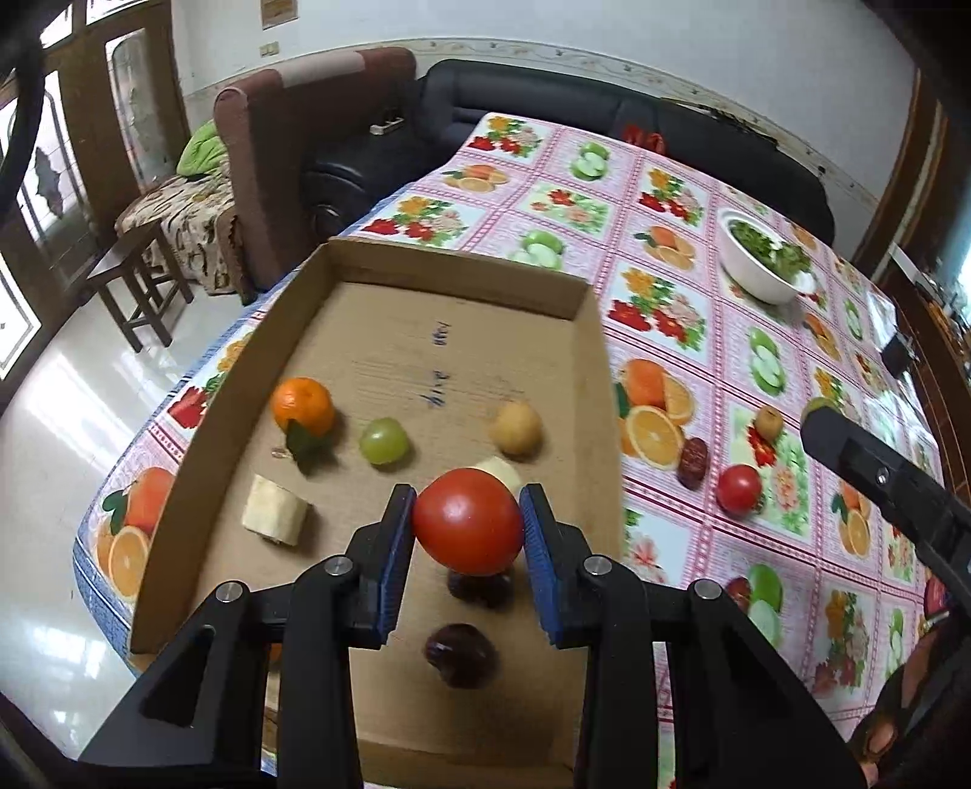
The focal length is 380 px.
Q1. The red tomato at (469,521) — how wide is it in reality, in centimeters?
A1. 3.2cm

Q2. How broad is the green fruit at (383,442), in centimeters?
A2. 2.5cm

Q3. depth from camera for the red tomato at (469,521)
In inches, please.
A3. 4.0in

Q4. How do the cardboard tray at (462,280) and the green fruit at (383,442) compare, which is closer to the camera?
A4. the green fruit

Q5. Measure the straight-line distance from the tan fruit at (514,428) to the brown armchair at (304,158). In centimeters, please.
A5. 136.5cm

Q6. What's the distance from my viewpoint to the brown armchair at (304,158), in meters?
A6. 1.048m

